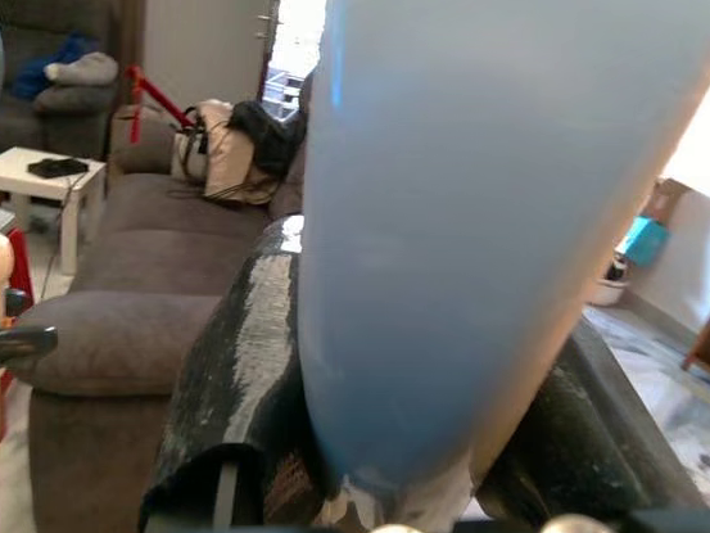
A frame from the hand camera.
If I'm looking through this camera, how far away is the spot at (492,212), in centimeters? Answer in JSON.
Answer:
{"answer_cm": 6.2}
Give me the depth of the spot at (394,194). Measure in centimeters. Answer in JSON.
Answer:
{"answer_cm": 6.3}
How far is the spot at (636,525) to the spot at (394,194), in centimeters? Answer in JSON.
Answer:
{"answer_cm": 5.3}
